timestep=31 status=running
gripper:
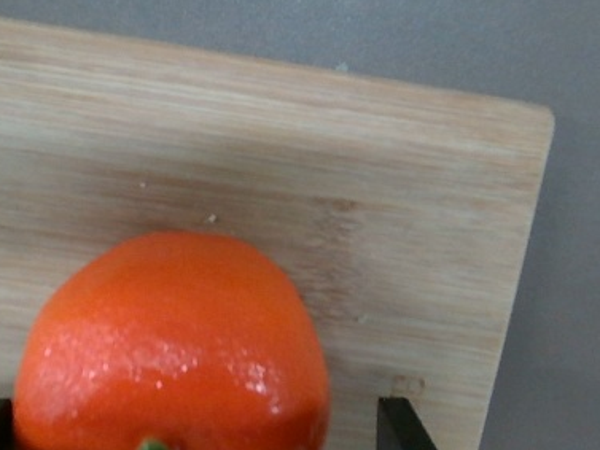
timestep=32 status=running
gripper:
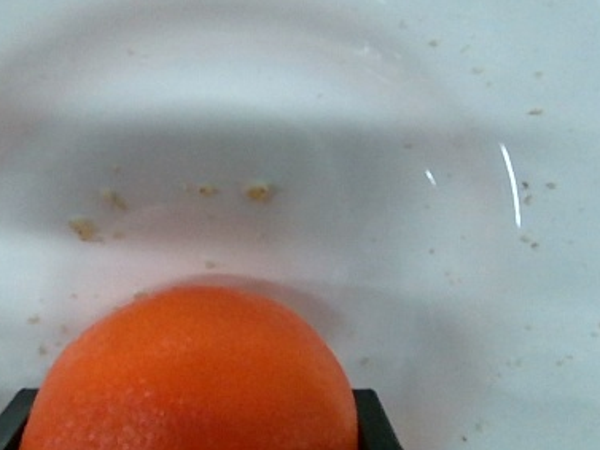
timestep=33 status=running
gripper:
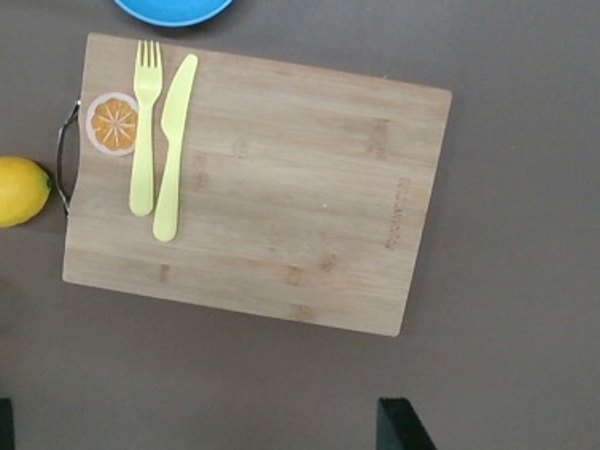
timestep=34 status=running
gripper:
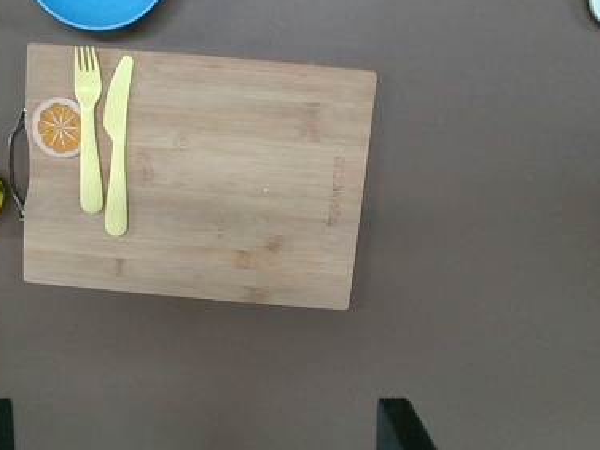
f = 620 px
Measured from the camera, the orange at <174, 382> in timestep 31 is 124 mm away.
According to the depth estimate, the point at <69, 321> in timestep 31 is 129 mm from the camera.
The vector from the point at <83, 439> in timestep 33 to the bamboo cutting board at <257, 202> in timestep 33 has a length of 312 mm.
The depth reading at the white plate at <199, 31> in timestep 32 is 129 mm.
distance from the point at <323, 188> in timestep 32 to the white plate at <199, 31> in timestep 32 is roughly 54 mm
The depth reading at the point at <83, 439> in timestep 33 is 634 mm.
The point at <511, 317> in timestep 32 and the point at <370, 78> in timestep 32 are 74 mm apart.
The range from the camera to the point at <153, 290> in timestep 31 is 130 mm.
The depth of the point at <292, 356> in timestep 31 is 137 mm.
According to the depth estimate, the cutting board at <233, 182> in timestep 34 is 591 mm from the camera.
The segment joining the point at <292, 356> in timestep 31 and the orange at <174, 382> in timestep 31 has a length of 27 mm.
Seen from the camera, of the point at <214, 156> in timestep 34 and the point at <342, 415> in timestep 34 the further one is the point at <342, 415> in timestep 34.
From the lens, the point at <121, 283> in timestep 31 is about 131 mm away.
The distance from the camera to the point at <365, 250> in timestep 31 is 181 mm.
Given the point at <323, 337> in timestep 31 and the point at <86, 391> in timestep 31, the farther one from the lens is the point at <323, 337> in timestep 31.
